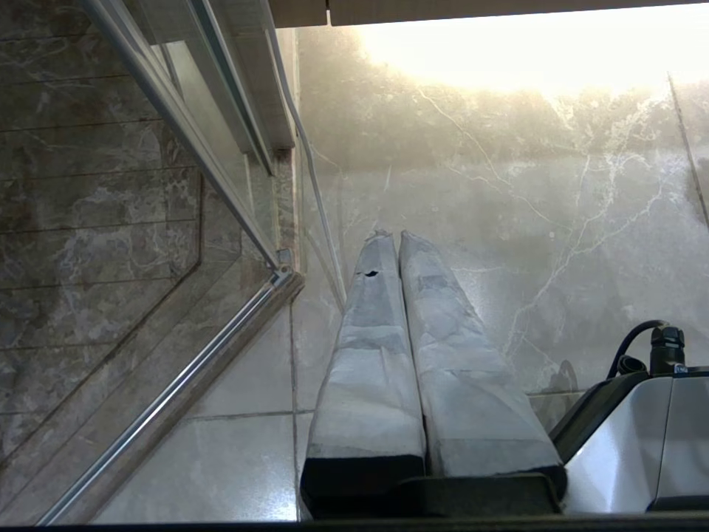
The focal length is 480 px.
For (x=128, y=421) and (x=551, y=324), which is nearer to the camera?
(x=128, y=421)

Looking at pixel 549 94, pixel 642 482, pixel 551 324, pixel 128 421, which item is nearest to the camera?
pixel 642 482

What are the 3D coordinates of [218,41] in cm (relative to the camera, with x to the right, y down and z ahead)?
(-11.1, -18.1, 38.3)

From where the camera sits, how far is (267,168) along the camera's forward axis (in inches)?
23.25

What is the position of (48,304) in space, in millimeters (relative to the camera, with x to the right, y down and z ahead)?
(-372, 46, 566)

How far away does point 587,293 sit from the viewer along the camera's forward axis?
0.629 metres

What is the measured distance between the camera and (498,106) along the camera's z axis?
2.280 feet

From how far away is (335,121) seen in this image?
2.201ft

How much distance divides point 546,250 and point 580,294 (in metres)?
0.072

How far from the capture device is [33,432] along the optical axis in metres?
0.527

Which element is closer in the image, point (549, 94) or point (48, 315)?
point (48, 315)

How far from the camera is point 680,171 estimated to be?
2.259ft

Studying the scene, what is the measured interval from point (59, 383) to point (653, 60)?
944 millimetres

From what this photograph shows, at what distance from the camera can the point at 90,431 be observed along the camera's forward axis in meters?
0.520

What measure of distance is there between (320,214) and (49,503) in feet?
1.468

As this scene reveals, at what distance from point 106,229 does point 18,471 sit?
29.2cm

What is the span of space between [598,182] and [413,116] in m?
0.277

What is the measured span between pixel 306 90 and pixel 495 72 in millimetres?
283

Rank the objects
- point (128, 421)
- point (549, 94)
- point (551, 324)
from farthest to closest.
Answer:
point (549, 94), point (551, 324), point (128, 421)

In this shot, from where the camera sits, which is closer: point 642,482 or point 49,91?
point 642,482

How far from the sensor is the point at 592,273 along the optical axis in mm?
637

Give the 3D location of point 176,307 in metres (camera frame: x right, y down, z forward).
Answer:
(-0.217, 0.049, 0.569)

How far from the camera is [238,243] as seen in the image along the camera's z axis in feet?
1.944
